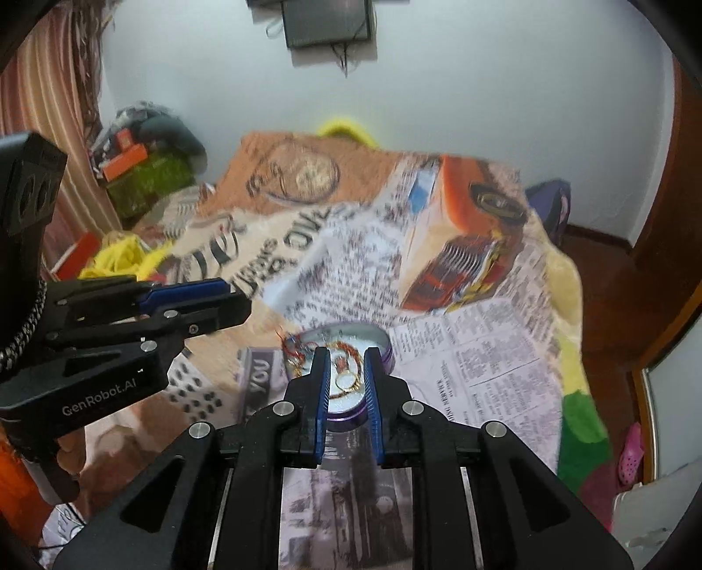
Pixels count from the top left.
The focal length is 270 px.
[request] Distance from camera: which is greater, the spot at column 306, row 238 or the spot at column 339, row 69?
[reply] the spot at column 339, row 69
[request] Distance from camera: which is greater, the spot at column 152, row 177 or the spot at column 468, row 216?
[reply] the spot at column 152, row 177
[request] Distance from camera: which is greater, the spot at column 514, row 184 or the spot at column 349, row 510?
[reply] the spot at column 514, row 184
[request] Where along the depth axis is the spot at column 475, row 322, counting from the camera?
[reply] ~10.5 inches
[request] Q: distance between the spot at column 475, row 322 and the spot at column 339, row 69?
[reply] ~51.3 inches
